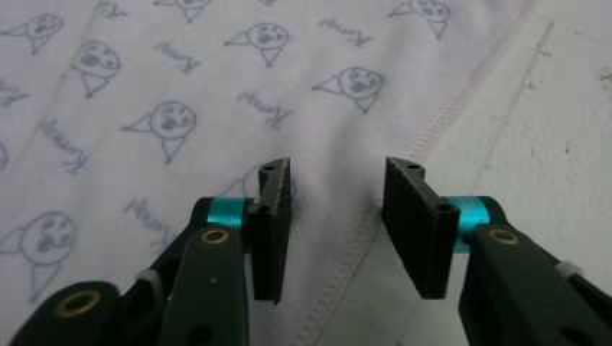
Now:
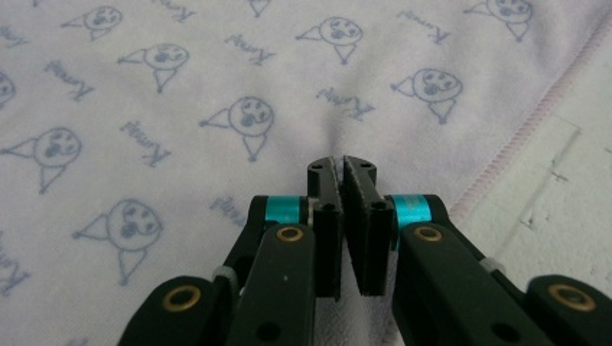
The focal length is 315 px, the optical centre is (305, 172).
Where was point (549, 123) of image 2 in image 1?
[529, 19]
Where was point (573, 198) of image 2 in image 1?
[558, 65]
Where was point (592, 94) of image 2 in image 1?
out of view
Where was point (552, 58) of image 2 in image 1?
out of view
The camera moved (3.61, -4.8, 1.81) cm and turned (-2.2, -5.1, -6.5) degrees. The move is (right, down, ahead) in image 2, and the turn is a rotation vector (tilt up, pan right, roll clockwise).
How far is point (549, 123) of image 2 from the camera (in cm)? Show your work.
In image 1: (529, 19)
Lens distortion: small
Without the rotation = (529, 19) rotated by (2.2, 5.1, 6.5) degrees = (598, 22)
Disparity in y = 22 − 123 = -101 px
Pixels from centre = 22 − 172 = -150 px
Depth = (focal length × move down − pixels from centre × move ahead) / disparity = (315 × (-4.8) − (-150) × 1.81) / (-101) = (-1512 − (-271.5)) / (-101) = -1240.5 / (-101) = 12.3 cm
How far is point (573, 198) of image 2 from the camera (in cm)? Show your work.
In image 1: (558, 65)
Lens distortion: small
Without the rotation = (558, 65) rotated by (2.2, 5.1, 6.5) degrees = (624, 76)
Disparity in y = 76 − 198 = -122 px
Pixels from centre = 76 − 172 = -96 px
Depth = (focal length × move down − pixels from centre × move ahead) / disparity = (315 × (-4.8) − (-96) × 1.81) / (-122) = (-1512 − (-173.76)) / (-122) = -1338.24 / (-122) = 11.0 cm
